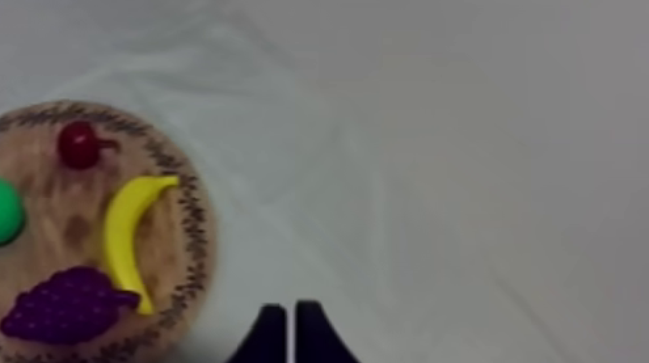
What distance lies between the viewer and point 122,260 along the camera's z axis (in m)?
0.418

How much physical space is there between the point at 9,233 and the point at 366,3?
1.402 ft

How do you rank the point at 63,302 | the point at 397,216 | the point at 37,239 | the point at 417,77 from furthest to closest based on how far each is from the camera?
1. the point at 397,216
2. the point at 417,77
3. the point at 37,239
4. the point at 63,302

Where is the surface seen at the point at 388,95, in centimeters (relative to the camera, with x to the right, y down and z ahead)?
(7.4, -9.9, 57.7)

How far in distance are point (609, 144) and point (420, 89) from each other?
212 millimetres

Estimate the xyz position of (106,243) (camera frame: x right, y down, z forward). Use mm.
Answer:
(-193, 54, 422)

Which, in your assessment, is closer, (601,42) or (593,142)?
(601,42)

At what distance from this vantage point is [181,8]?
623mm

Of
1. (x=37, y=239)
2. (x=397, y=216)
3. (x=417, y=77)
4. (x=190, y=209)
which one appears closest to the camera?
(x=37, y=239)

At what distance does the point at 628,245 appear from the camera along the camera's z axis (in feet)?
1.512

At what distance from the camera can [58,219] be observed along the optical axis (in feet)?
1.457

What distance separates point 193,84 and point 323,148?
6.67 inches

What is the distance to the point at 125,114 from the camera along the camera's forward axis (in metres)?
0.516

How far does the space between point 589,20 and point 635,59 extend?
0.174 ft

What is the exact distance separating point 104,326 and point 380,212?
326 mm

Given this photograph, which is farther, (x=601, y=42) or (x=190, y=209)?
(x=190, y=209)

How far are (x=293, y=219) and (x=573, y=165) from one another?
0.296 meters

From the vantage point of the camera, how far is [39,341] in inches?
14.52

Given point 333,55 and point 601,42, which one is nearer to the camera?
point 601,42

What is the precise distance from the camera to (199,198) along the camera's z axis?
0.499 metres

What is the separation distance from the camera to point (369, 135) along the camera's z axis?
62.7cm

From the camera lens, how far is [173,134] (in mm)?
534

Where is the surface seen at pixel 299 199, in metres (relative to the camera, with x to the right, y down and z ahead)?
(-0.027, 0.020, 0.551)
